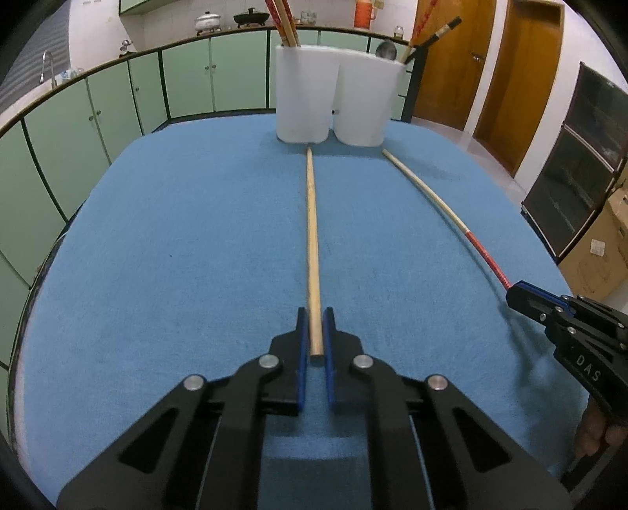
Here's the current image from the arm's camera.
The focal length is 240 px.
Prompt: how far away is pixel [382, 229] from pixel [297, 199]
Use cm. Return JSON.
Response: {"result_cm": 7.6}

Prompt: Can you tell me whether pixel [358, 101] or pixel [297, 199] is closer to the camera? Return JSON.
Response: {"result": "pixel [297, 199]"}

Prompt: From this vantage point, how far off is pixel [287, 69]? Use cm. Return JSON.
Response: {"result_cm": 19.7}

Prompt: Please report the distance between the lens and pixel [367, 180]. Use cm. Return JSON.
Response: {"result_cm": 23.1}

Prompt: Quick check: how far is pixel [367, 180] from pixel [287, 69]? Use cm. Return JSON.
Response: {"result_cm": 15.1}

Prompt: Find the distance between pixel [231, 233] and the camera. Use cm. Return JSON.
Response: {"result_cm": 17.3}

